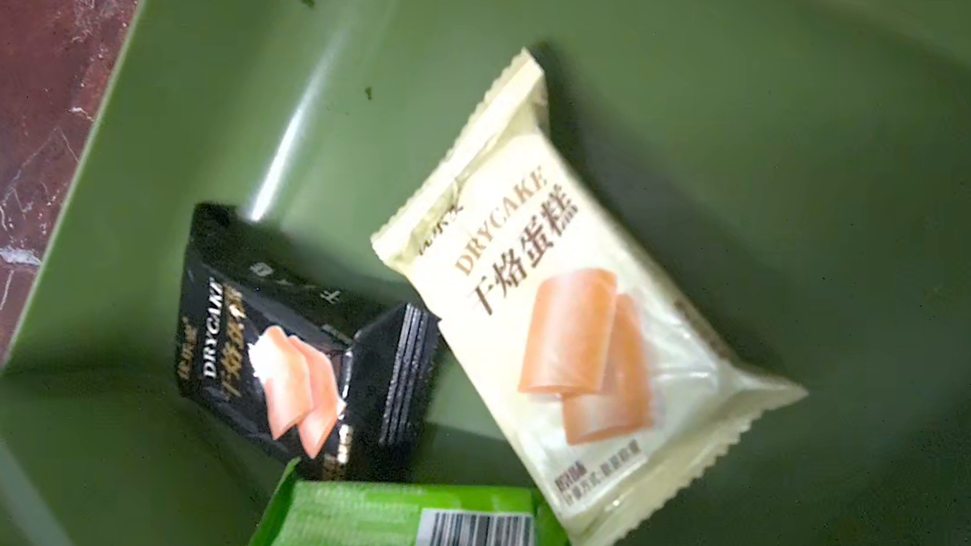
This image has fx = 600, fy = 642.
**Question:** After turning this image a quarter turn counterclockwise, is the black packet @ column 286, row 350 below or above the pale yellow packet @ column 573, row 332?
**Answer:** Below.

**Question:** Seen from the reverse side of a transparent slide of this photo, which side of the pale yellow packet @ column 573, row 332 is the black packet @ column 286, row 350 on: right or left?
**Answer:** Right.

